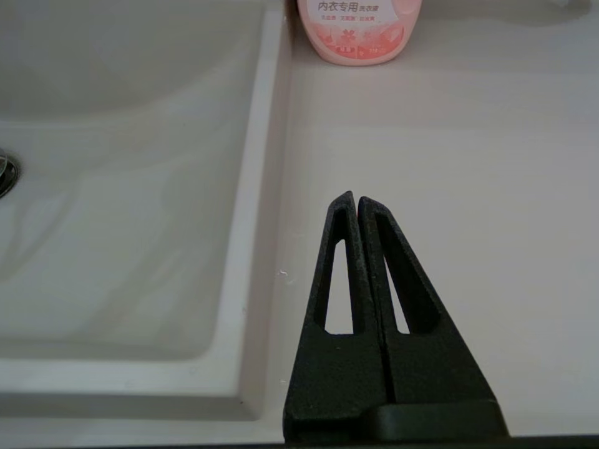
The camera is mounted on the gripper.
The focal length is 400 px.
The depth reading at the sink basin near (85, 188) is 39.9 cm.
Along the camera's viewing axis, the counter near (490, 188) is 30.5 cm out.
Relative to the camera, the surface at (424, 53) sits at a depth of 38.8 cm.
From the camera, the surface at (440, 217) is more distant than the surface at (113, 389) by 9.4 cm.
